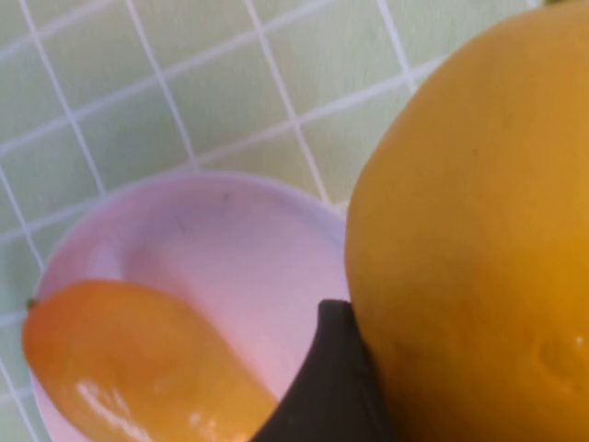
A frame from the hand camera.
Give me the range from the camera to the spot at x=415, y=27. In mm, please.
217
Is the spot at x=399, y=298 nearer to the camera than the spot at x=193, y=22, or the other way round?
spot at x=399, y=298
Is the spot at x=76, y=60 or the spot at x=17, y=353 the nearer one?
spot at x=76, y=60
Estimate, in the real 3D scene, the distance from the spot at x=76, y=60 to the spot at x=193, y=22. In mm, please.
61
